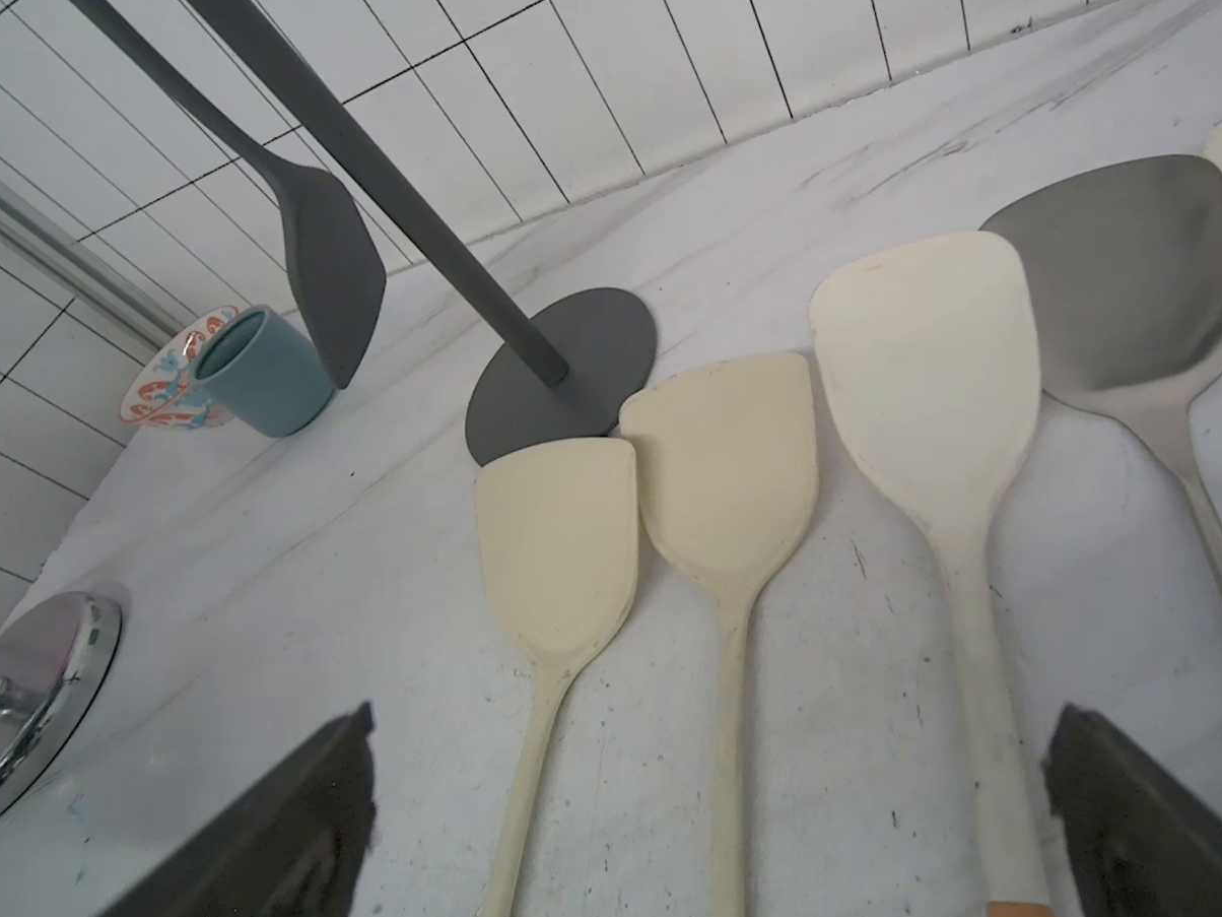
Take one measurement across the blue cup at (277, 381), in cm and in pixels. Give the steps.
True span ≈ 10.0 cm
Endpoints: (215, 335), (318, 411)
Apparent span = √((318 − 215)² + (411 − 335)²) = 128 px
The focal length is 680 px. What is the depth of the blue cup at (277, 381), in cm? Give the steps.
Depth = focal length × true span ÷ apparent span = 680 × 10.0 ÷ 128 = 53.1 cm
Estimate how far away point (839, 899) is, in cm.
21.7
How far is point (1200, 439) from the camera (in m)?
0.250
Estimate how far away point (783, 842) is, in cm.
23.2
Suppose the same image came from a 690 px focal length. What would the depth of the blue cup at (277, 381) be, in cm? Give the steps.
Depth = focal length × true span ÷ apparent span = 690 × 10.0 ÷ 128 = 53.9 cm
